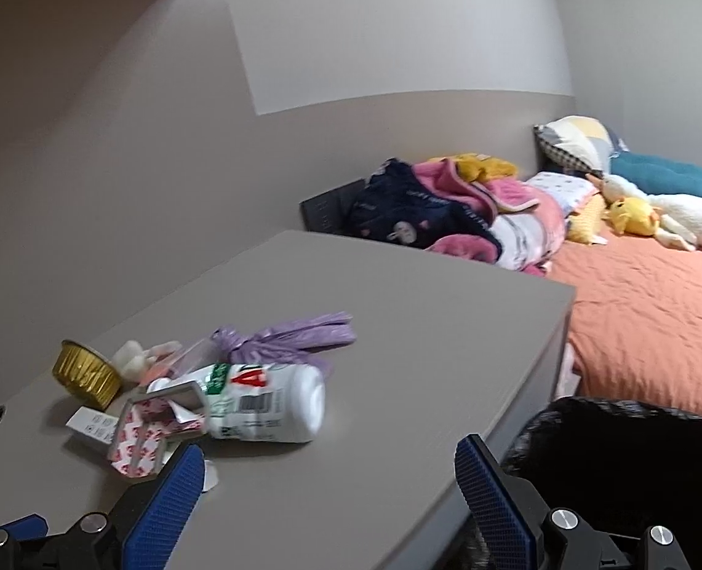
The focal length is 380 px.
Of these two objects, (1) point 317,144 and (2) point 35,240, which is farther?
(1) point 317,144

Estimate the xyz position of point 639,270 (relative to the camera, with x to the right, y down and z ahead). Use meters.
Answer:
(0.850, -0.084, 0.881)

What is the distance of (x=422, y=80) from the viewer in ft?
2.887

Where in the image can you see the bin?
[698, 484]

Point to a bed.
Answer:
(685, 331)

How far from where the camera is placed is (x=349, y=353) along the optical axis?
1.059ft

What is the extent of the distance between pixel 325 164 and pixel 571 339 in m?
0.609

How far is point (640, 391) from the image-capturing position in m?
0.568

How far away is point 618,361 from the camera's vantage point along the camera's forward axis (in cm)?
62.0

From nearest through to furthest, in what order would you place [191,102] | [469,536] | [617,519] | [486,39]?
[469,536] → [617,519] → [191,102] → [486,39]

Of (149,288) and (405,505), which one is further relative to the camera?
(149,288)

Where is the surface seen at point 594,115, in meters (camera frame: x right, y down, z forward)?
(1.712, -1.280, 2.087)

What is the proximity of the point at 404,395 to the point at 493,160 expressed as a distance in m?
0.843

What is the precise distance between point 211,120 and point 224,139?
0.039m

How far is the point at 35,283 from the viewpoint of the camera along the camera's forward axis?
0.384 meters

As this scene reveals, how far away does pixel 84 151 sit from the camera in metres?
0.402

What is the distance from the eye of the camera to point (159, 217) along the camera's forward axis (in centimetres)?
51.0

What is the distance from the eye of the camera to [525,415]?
1.007 ft

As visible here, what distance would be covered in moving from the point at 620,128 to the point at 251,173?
2.651 meters
